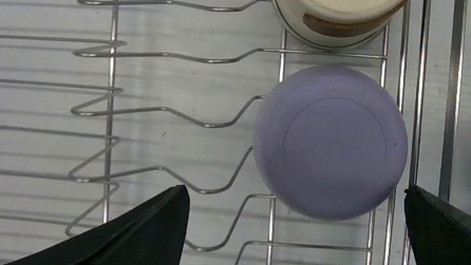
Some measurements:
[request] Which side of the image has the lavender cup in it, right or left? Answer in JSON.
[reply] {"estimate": "right"}
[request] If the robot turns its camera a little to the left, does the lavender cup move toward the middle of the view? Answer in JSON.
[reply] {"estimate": "no"}
